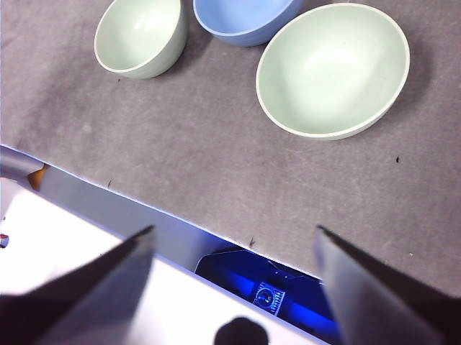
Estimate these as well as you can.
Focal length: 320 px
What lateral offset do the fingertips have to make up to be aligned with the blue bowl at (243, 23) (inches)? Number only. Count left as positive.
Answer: -0.4
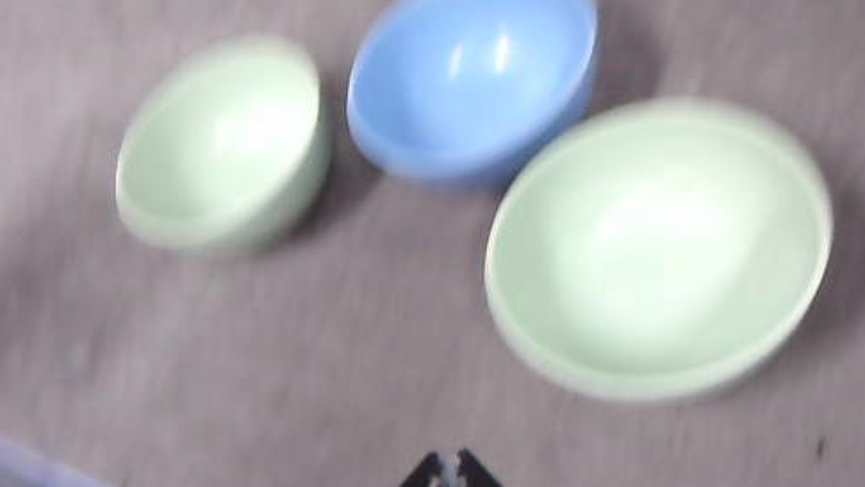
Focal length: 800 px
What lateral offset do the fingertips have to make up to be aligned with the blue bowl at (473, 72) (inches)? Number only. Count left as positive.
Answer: -0.6
